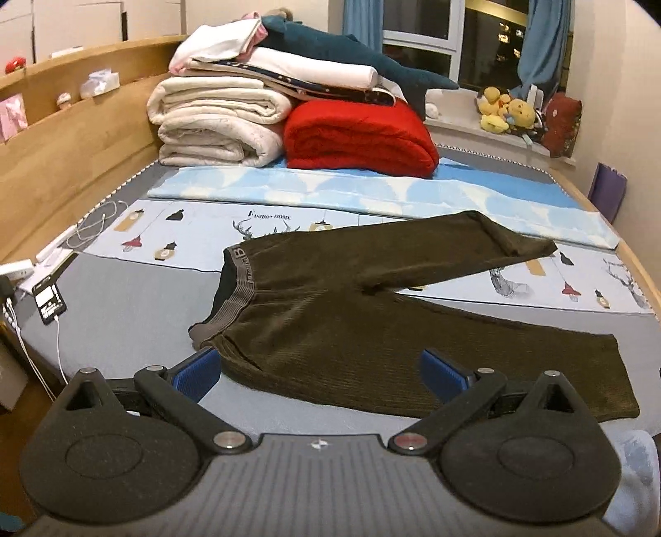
Q1. Range to the surface at column 438, row 437? Give it in millimeters.
A1. 61

Q2. Depth of the surface at column 235, row 106 minus depth of the surface at column 160, row 229? Give it in millimeters.
A2. 230

Q3. What is the distance between the camera and the surface at column 232, row 53? Give it in millimeters.
A3. 982

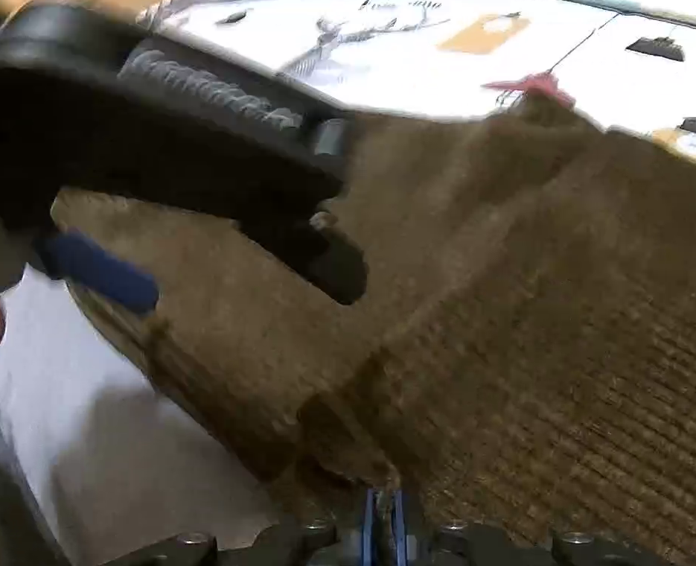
Q4. Range to the surface at column 444, row 10? Give it in millimeters.
A4. 617

Q5. Depth of the surface at column 419, row 123 minus depth of the surface at column 592, row 179? Give it in millimeters.
A5. 98

Q6. What is the distance between the camera and the surface at column 239, row 298? Give it in millimeters.
A6. 289

